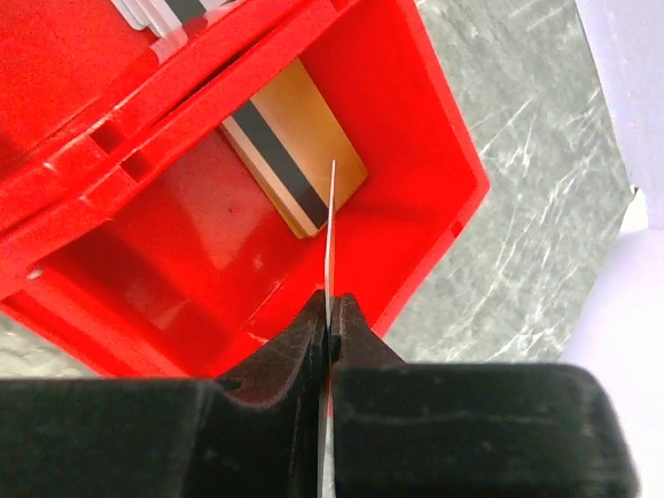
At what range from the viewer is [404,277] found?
0.646ft

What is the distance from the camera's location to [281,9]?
141 mm

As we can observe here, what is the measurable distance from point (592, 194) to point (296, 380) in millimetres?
482

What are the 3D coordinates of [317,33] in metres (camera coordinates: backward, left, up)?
(-0.149, 0.005, 0.072)

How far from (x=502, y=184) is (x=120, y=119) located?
31.1 centimetres

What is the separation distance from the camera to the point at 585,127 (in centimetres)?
43.1

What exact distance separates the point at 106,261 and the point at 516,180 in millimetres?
315

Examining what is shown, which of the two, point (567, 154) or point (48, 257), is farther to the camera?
point (567, 154)

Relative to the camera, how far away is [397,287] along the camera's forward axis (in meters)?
0.19

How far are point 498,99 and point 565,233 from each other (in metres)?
0.17

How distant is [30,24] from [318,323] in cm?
15.6

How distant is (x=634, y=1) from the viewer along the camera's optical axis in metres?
0.38

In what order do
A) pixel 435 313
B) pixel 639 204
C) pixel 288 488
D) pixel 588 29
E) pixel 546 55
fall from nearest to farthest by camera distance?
pixel 288 488 < pixel 435 313 < pixel 546 55 < pixel 588 29 < pixel 639 204

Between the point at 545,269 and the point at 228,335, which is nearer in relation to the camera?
the point at 228,335

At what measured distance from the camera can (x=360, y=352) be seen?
0.09 m

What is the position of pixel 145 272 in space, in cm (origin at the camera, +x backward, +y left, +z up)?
(-20.3, 8.3, -1.0)

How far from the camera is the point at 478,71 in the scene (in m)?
0.32

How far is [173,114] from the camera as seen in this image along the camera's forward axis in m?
0.13

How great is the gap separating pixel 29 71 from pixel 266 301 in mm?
140

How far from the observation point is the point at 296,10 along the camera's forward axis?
5.71 inches

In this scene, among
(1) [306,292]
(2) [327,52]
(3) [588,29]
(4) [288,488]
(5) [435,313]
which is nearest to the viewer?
(4) [288,488]

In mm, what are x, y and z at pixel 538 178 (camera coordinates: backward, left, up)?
(-393, -184, 63)

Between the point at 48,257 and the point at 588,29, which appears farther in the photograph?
the point at 588,29
